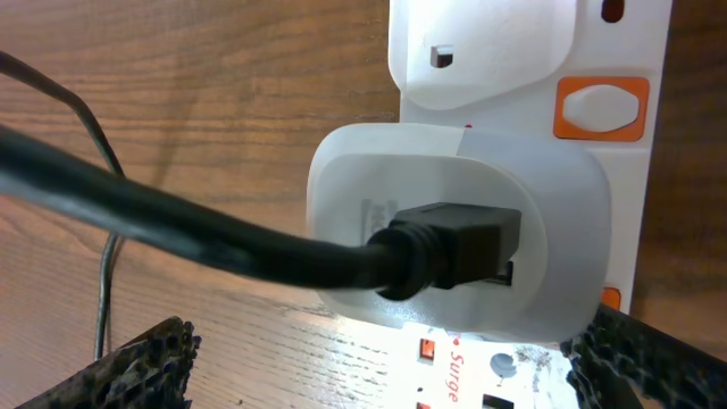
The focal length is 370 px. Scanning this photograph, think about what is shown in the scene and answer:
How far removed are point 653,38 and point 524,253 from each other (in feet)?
0.215

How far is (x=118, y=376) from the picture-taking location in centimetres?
6.9

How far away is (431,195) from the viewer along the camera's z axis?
0.245 feet

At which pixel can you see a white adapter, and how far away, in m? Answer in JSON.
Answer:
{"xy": [454, 170], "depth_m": 0.072}

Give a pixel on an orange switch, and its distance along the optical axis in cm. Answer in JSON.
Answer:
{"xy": [602, 108], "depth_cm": 9.0}

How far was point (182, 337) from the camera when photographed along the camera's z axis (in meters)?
0.093

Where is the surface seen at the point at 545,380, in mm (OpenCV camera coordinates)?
(52, 49, 102)

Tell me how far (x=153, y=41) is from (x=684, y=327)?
0.249 metres

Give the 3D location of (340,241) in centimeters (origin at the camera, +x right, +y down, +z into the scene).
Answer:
(-0.5, 0.9, 8.7)

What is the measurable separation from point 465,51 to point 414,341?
88 millimetres

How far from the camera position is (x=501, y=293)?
0.237 ft

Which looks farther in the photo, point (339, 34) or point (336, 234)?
point (339, 34)

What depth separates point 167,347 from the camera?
8.6 cm

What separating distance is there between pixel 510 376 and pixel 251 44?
16.2 centimetres

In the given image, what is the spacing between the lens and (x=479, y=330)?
7.5 centimetres

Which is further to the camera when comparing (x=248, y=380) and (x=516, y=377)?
(x=248, y=380)

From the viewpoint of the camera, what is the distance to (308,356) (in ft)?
0.554

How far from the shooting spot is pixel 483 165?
0.070m

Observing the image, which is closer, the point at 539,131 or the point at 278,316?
the point at 539,131
